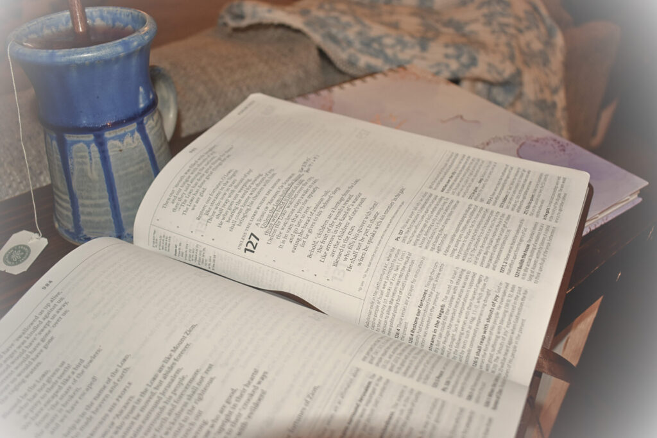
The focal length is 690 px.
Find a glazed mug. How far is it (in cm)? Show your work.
Pixel: (99, 119)
Opposite edges: (88, 9), (110, 236)
Apparent span = √((110 − 88)² + (236 − 9)²) = 228 px
True span ≈ 11.8 cm
Distance = focal length × true span / apparent span = 690 × 11.8 / 228 = 35.7 cm
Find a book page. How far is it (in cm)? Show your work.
Pixel: (375, 226)
Opposite edges: (161, 174), (562, 276)
Apparent span = √((562 − 161)² + (276 − 174)²) = 414 px
True span ≈ 21.2 cm
Distance = focal length × true span / apparent span = 690 × 21.2 / 414 = 35.3 cm
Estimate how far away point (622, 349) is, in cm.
43.6
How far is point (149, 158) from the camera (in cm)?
38.1
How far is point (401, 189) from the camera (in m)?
0.372
